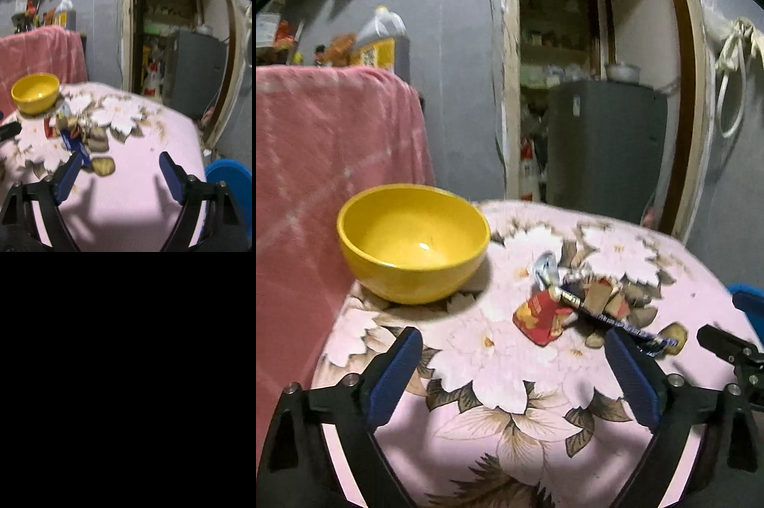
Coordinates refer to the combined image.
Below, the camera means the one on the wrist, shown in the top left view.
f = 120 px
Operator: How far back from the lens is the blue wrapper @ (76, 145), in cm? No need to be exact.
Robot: 17 centimetres.
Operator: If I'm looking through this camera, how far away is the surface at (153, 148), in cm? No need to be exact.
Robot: It's about 19 centimetres away.
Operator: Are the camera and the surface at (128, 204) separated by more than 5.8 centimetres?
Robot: yes
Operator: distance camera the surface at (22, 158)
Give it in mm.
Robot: I'd estimate 138 millimetres.
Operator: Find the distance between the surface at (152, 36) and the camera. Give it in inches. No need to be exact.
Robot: Approximately 50 inches.
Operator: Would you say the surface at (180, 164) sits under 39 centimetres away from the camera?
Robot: yes
